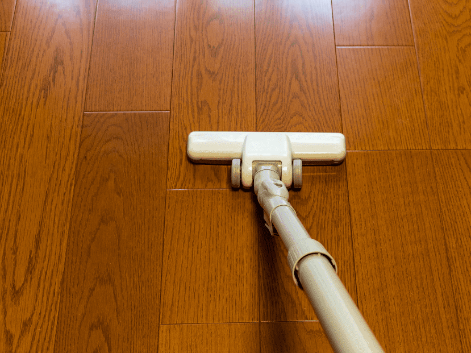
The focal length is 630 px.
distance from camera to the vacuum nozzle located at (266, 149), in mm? It's 1051 millimetres away.
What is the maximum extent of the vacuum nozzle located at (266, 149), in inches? Estimated 10.6 inches.
